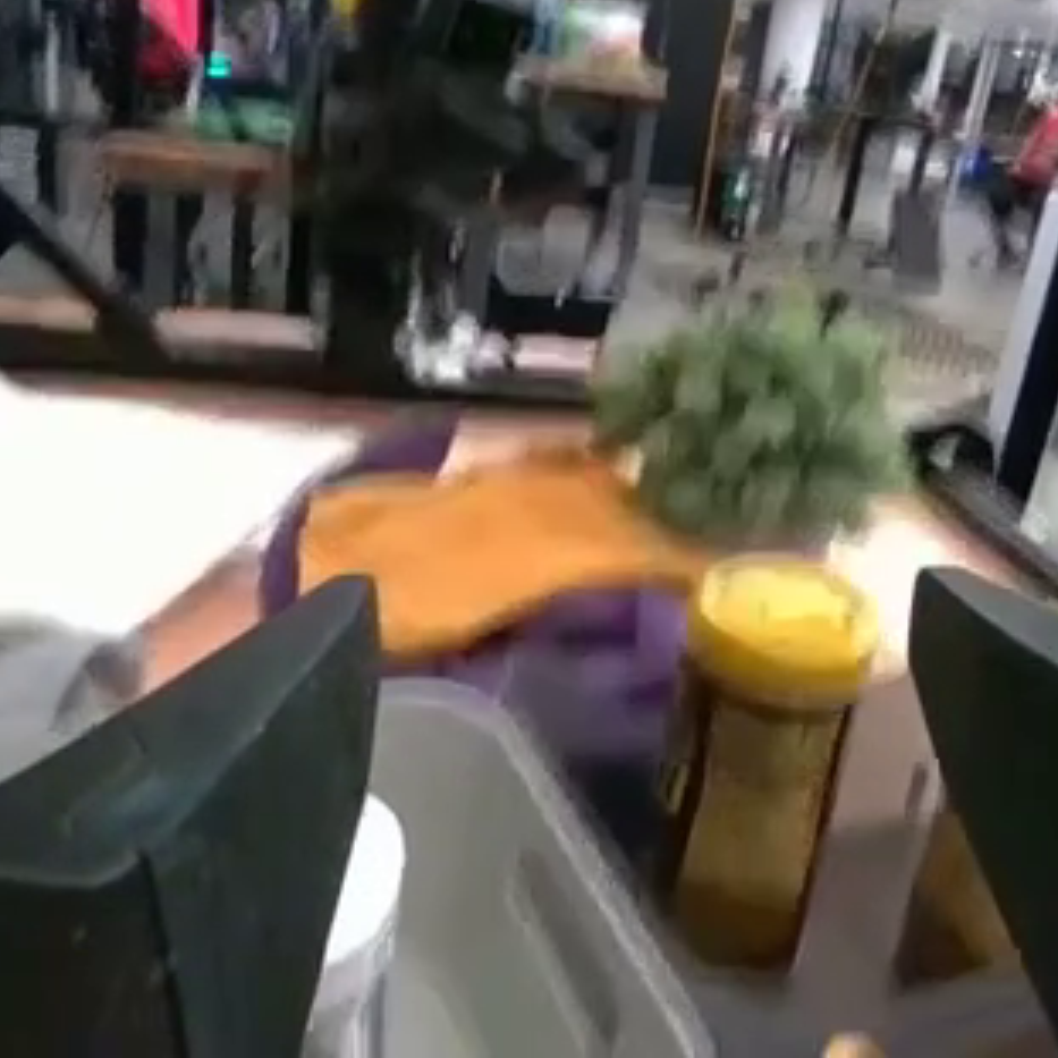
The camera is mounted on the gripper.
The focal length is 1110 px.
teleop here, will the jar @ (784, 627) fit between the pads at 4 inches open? yes
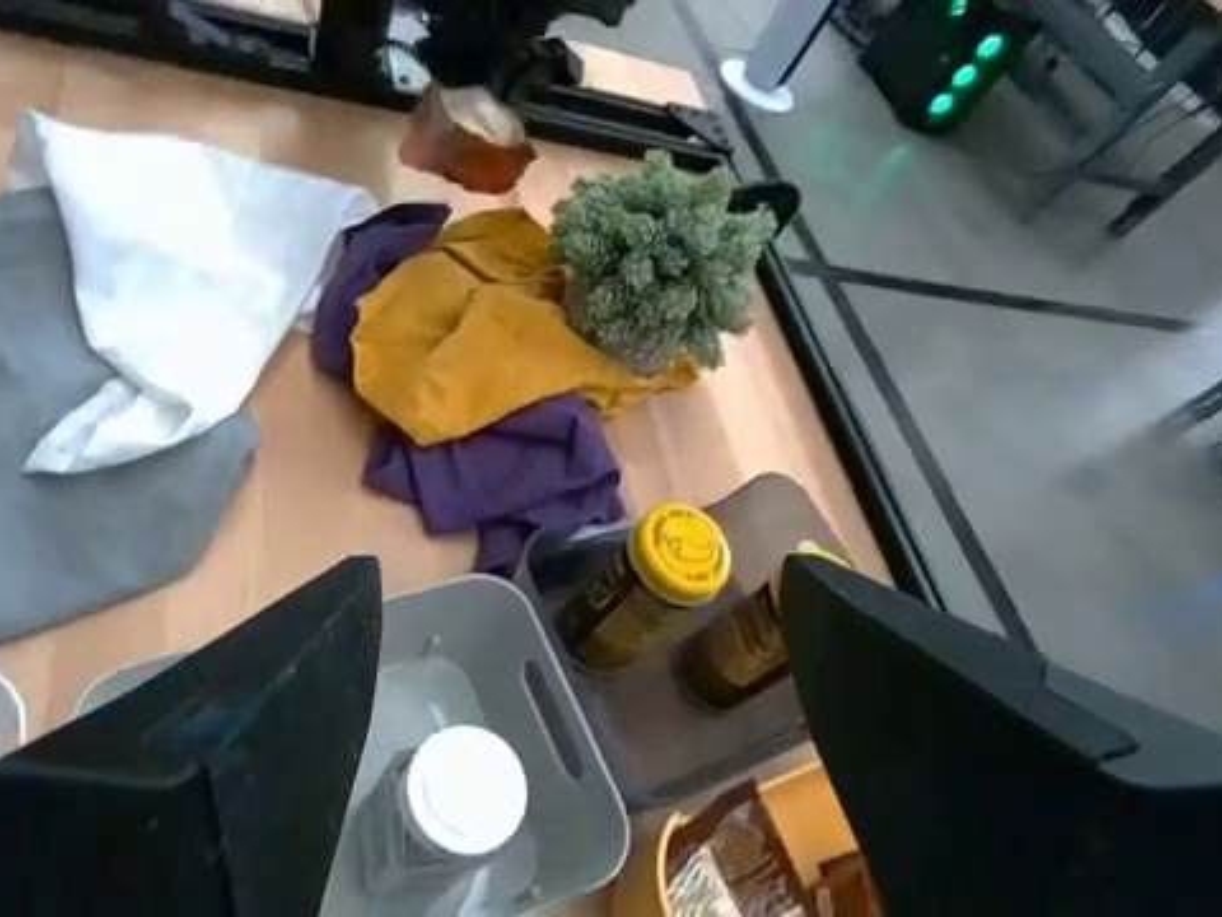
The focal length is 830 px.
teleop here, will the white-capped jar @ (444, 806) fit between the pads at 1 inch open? no
